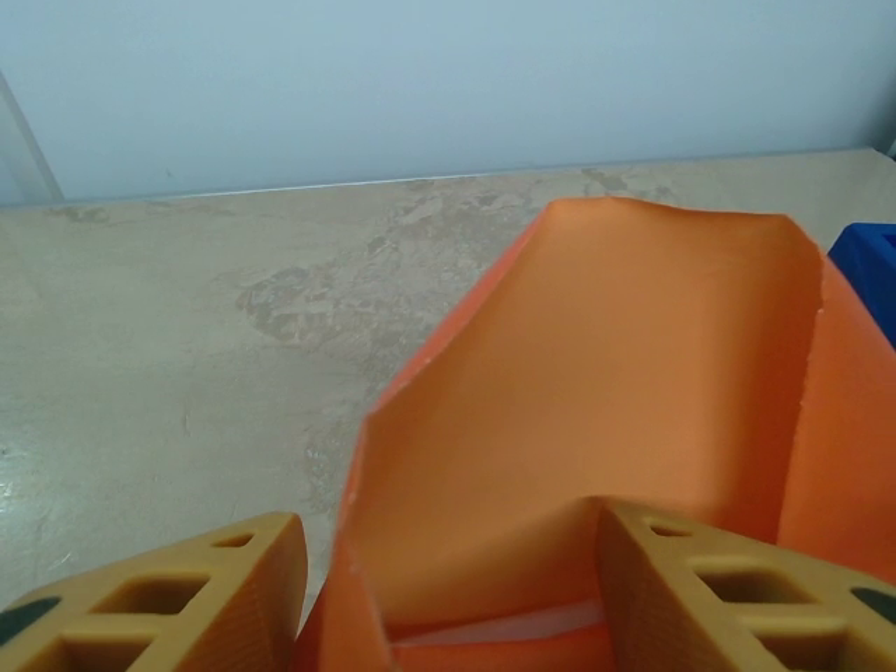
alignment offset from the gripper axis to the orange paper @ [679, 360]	3.6 cm to the right, 3.1 cm up
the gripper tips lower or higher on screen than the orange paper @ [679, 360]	lower
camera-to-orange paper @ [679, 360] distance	8.3 cm
